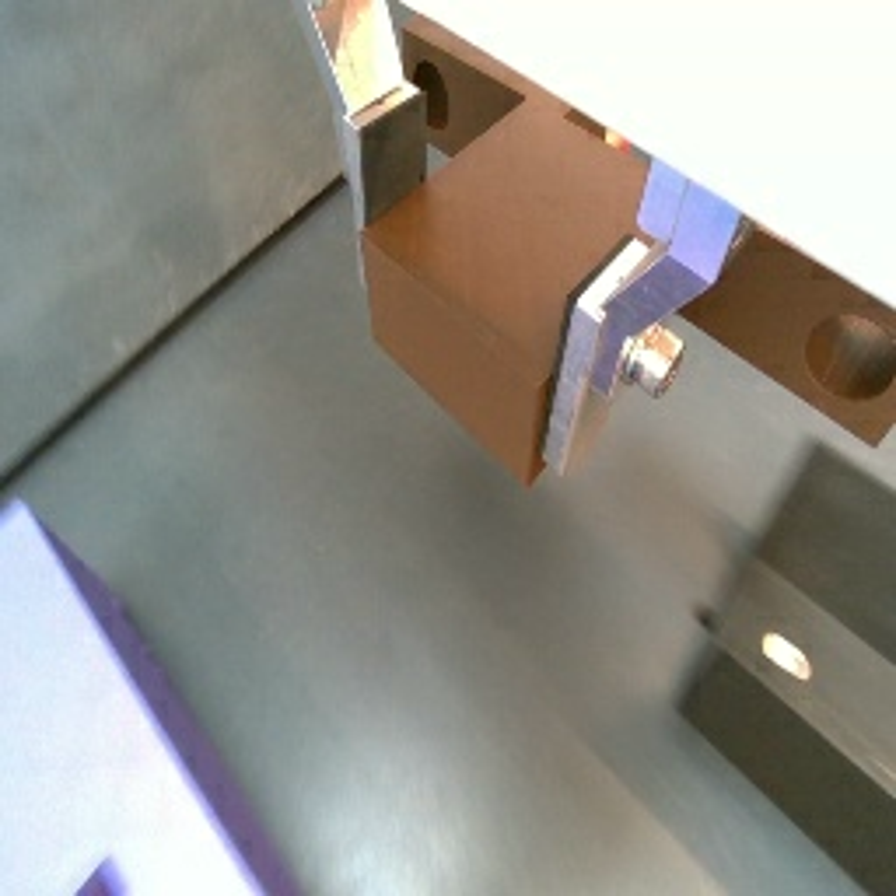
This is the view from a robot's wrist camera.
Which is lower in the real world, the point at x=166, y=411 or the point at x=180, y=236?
The point at x=166, y=411.
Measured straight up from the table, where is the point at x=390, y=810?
0 mm.
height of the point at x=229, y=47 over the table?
64 mm.
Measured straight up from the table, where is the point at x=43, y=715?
54 mm.
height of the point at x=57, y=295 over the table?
35 mm.
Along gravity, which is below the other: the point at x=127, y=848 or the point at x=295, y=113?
The point at x=295, y=113.
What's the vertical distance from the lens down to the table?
208 mm.
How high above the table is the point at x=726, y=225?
147 mm.
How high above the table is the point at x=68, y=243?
45 mm.
